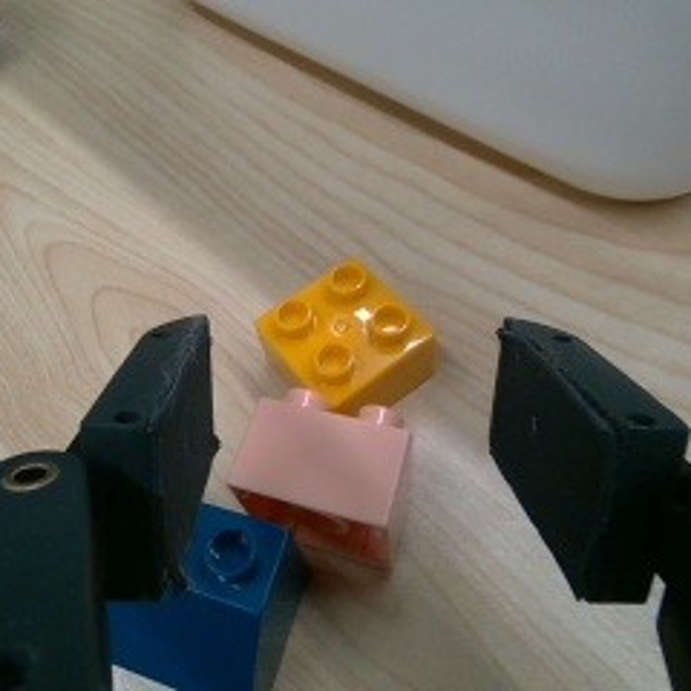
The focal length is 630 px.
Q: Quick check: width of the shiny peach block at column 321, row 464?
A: I'd say 32 millimetres.
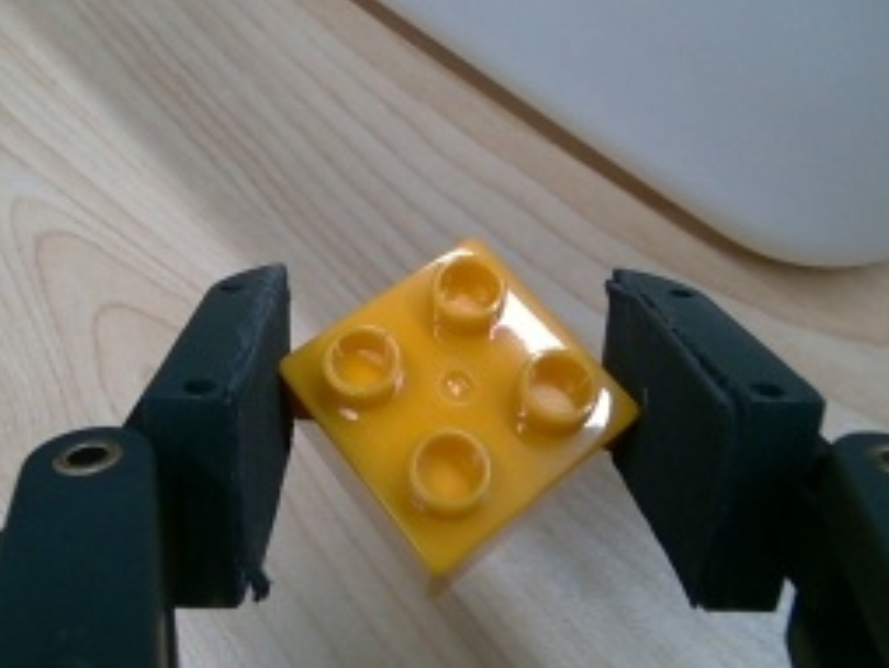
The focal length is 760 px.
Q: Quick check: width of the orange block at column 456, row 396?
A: I'd say 31 millimetres.
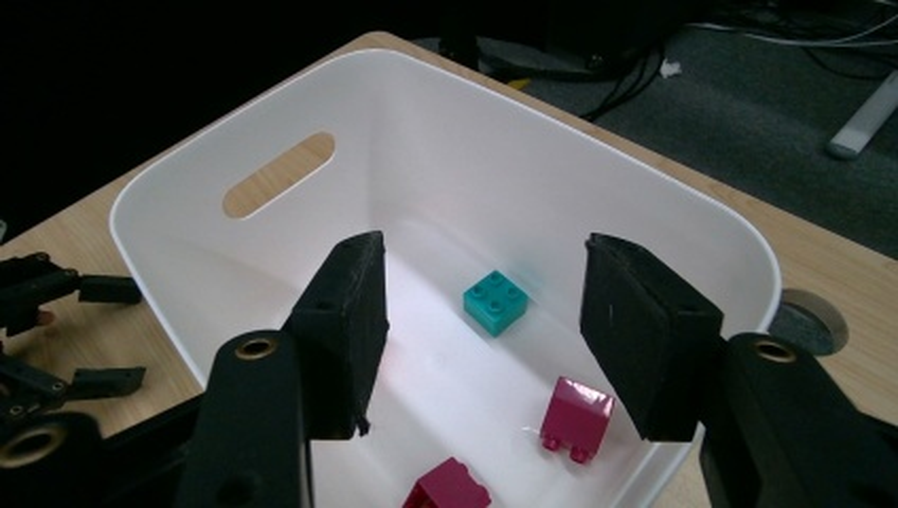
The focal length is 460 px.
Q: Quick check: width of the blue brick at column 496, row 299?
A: I'd say 33 millimetres.
